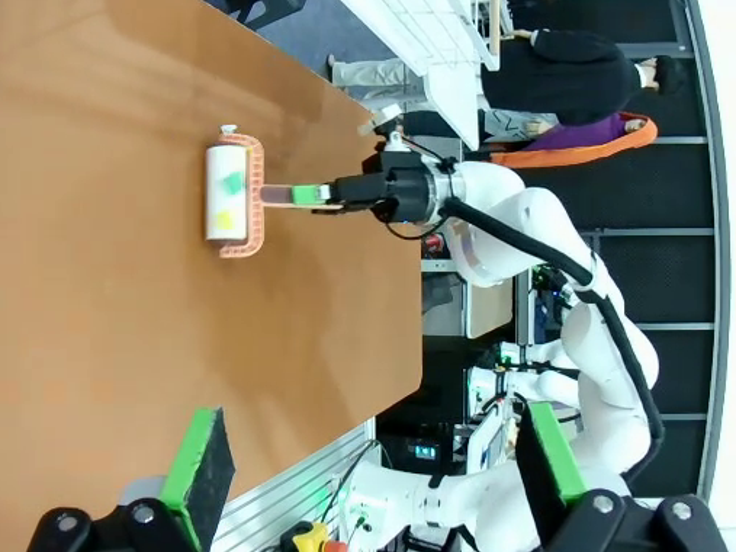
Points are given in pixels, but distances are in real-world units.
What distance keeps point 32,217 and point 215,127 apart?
0.259 meters

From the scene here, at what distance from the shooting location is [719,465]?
2942mm

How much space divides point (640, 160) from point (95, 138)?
3.718m

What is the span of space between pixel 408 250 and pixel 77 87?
0.864 metres

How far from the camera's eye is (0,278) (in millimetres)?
317

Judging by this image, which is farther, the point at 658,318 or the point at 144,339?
the point at 658,318

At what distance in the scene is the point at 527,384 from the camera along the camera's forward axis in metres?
1.926

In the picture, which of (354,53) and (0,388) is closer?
(0,388)

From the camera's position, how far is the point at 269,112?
2.139 feet

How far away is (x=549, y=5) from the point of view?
354.6cm

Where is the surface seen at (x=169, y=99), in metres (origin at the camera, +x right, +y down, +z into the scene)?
(-0.199, -0.176, 0.482)

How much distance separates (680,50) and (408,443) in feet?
11.011

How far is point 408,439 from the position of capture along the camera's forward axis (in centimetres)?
222.8

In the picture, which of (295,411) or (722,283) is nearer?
(295,411)

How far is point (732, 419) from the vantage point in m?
2.918

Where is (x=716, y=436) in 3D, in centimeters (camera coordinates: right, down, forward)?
(244.4, 113.0, 301.1)

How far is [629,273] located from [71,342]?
3676 mm

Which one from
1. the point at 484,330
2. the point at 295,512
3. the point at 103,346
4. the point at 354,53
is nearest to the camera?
the point at 103,346

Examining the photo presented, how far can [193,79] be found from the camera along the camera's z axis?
0.516 meters

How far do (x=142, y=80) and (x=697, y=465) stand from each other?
409.8 cm

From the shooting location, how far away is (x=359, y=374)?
2.967ft

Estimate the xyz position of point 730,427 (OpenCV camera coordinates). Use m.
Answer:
(2.499, 1.050, 2.919)

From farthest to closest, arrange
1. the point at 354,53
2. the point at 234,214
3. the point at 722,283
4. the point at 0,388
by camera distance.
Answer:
the point at 722,283 → the point at 354,53 → the point at 234,214 → the point at 0,388
